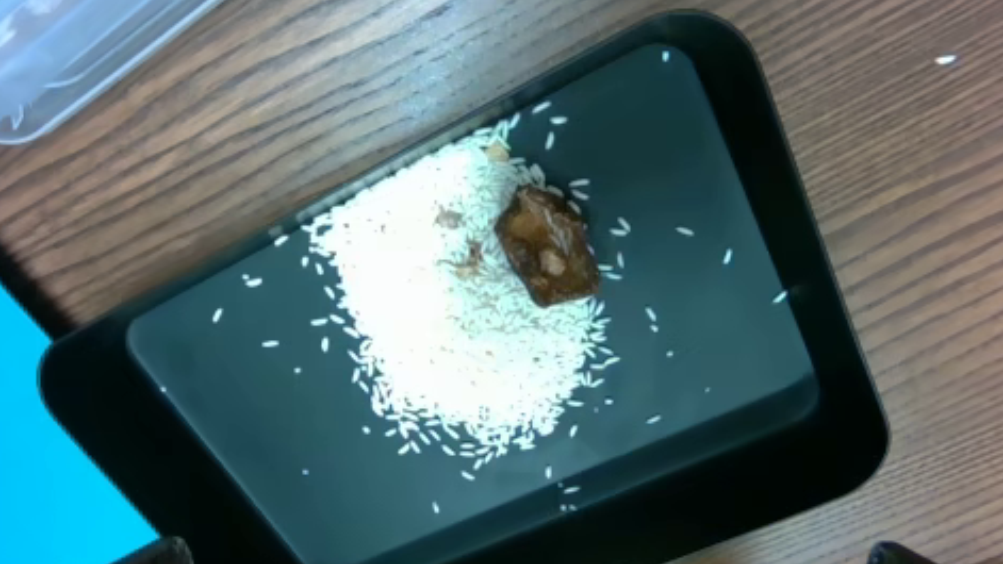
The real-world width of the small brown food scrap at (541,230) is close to 2.9cm.
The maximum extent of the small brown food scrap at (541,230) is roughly 4.3cm.
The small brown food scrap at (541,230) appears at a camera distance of 24.1cm.
